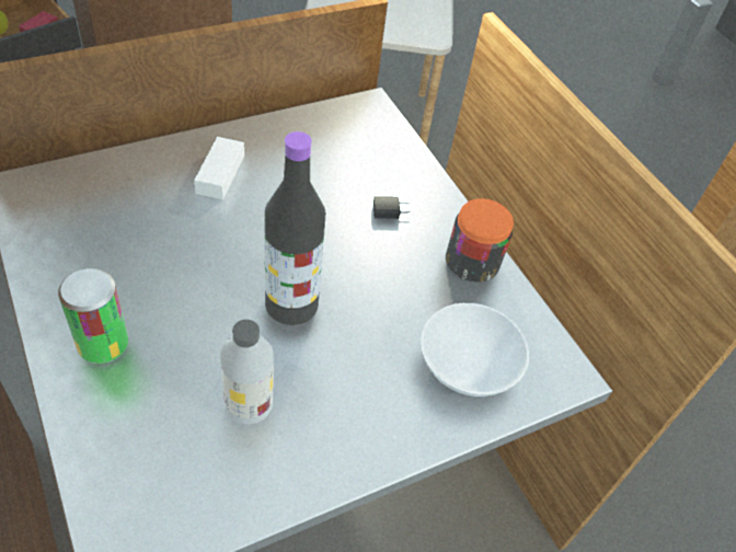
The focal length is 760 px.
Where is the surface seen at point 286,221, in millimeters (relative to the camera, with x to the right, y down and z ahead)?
(-97, -65, 902)

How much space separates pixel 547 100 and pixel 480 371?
1.784 feet

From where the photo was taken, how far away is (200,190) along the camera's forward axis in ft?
3.883

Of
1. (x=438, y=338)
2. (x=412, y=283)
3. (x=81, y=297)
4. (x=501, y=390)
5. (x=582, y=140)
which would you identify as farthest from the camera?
(x=582, y=140)

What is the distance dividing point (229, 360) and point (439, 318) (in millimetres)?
317

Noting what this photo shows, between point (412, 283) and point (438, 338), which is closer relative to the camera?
point (438, 338)

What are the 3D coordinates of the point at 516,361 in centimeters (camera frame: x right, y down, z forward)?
(20.0, 11.6, 102.3)

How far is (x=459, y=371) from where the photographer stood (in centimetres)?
102.6

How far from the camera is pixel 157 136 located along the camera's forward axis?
131.1 cm

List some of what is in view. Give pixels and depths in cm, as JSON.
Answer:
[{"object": "bowl", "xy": [474, 349], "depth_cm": 105.2}, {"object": "bottle", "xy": [294, 239], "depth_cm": 91.5}, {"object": "plug", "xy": [388, 207], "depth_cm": 119.0}]

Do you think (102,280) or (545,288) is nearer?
(102,280)

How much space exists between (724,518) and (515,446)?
54.4 centimetres

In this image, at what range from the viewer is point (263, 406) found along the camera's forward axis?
93.1 cm

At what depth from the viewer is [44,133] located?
1206mm

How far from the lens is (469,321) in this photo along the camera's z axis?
1.062 metres

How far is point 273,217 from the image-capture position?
2.984 ft

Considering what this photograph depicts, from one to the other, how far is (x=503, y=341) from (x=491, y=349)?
2.1 cm

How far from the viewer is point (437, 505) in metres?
1.779
